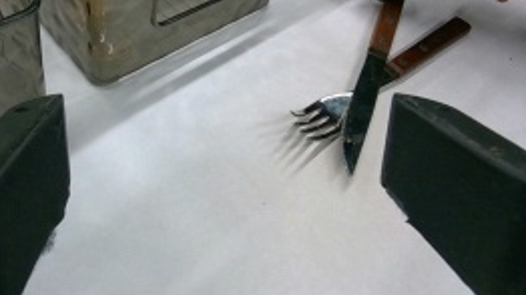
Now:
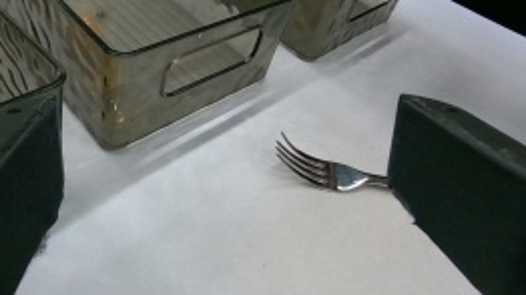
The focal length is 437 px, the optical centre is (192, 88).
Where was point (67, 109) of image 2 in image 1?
[51, 40]
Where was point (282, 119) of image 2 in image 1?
[285, 49]
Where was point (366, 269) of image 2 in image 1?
[371, 205]
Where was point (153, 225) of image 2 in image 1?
[147, 163]
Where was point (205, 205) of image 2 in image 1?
[203, 141]
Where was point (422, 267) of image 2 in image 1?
hidden
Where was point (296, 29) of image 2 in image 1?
out of view
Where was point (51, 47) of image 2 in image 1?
out of view
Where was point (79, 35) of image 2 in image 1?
out of view
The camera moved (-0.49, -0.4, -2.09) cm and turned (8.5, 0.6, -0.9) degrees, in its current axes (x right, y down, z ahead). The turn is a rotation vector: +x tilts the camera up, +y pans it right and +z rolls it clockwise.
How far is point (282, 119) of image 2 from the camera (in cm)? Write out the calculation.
Match in image 1: (285, 49)
Lens distortion: small
With the camera's turn undone = (285, 49) rotated by (-8.5, -0.6, 0.9) degrees = (280, 115)
Disparity in y = 115 - 119 = -4 px, too small to triangulate
Depth ≈ 31.5 cm
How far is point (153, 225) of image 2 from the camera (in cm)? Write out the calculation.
Match in image 1: (147, 163)
Lens distortion: small
With the camera's turn undone = (147, 163) rotated by (-8.5, -0.6, 0.9) degrees = (139, 231)
Disparity in x = 139 - 153 = -14 px
Pixels from centre = 139 - 192 = -53 px
Depth = (focal length · move right - pixels from centre · move ahead) / disparity = (437 · (-0.49) - (-53) · (-2.09)) / (-14) = (-214.13 - 110.77) / (-14) = -324.9 / (-14) = 23.2 cm
